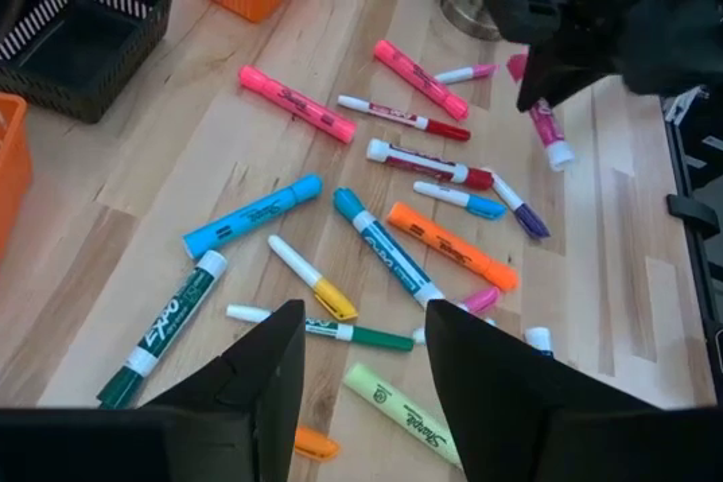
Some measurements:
left/right + up/down from the tool axis to the black basket at (74, 49)

Left: 0.237m, up: 0.089m

Estimate the straight-line distance from the gripper tips to the green marker at (119, 392).

Roughly 0.211m

In the end effector's frame, where vertically is the red marker at (432, 127) compared with the gripper's line of pointing?

Up: 0.020m

Is the gripper going to be short of the red marker at (432, 127) even after moving 0.62m in the direction it points? Reply YES or NO.

NO

remaining gripper advance to the black basket at (74, 49)?

Roughly 0.321m

